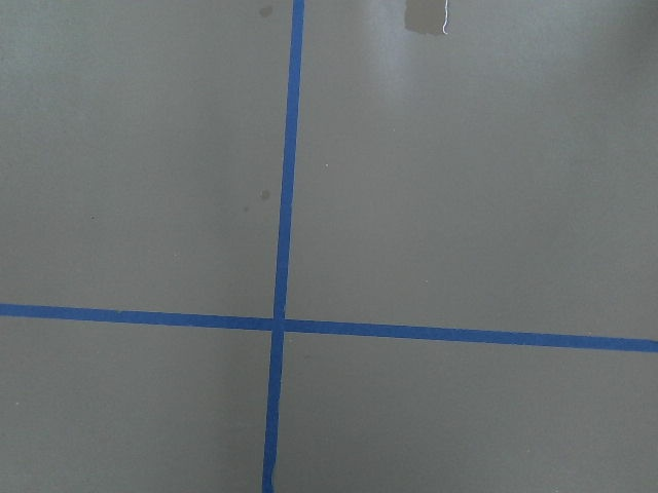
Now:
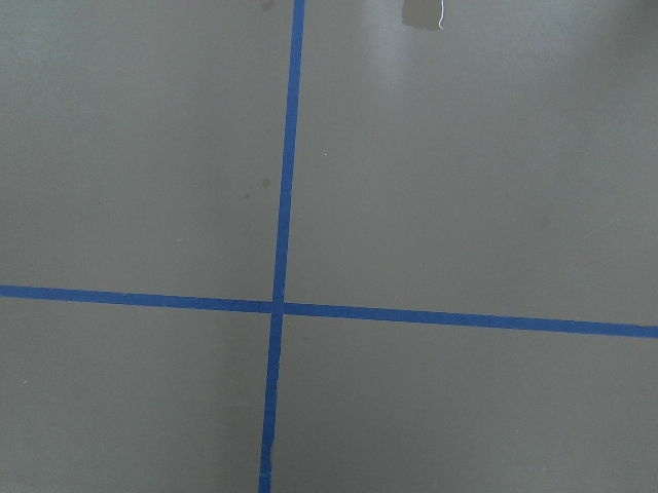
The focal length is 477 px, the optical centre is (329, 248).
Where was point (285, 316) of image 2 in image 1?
[286, 334]
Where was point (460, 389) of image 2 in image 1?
[468, 408]
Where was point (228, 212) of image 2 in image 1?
[226, 225]
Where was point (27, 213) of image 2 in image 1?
[18, 228]
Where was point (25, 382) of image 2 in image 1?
[17, 404]
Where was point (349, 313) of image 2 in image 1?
[352, 330]
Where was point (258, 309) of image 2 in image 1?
[258, 326]
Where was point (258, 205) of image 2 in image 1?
[257, 219]
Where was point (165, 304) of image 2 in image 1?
[161, 322]
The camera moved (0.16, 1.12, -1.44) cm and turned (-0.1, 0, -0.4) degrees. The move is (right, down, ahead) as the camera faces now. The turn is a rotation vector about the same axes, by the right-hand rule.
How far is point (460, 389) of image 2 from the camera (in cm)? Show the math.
Same point in image 1: (468, 408)
Lens distortion: small
Corrected for the turn = (468, 408) rotated by (0.1, 0, 0.4) degrees = (467, 408)
Parallax in y = 408 - 389 = 19 px
Pixels from centre = 408 - 248 = 160 px
Depth = (focal length * move down - pixels from centre * move ahead) / parallax = (477 * 1.12 - 160 * (-1.44)) / 19 = (534.24 - (-230.4)) / 19 = 764.64 / 19 = 40.2 cm
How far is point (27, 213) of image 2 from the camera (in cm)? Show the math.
Same point in image 1: (18, 228)
Lens distortion: small
Corrected for the turn = (18, 228) rotated by (0.1, 0, 0.4) degrees = (18, 225)
Parallax in y = 225 - 213 = 12 px
Pixels from centre = 225 - 248 = -23 px
Depth = (focal length * move down - pixels from centre * move ahead) / parallax = (477 * 1.12 - (-23) * (-1.44)) / 12 = (534.24 - 33.12) / 12 = 501.12 / 12 = 41.8 cm
